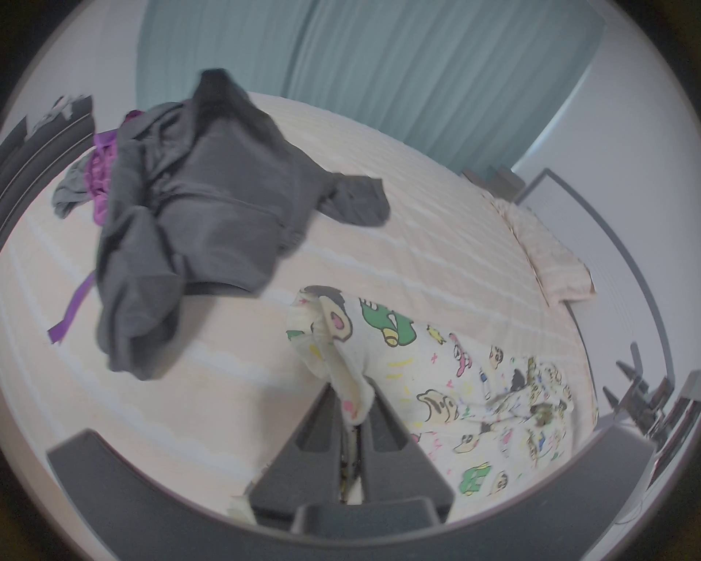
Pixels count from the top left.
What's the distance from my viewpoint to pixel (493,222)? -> Roughly 0.679 m
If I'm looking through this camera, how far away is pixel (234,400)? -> Roughly 0.118 m
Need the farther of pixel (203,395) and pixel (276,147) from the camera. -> Pixel (276,147)
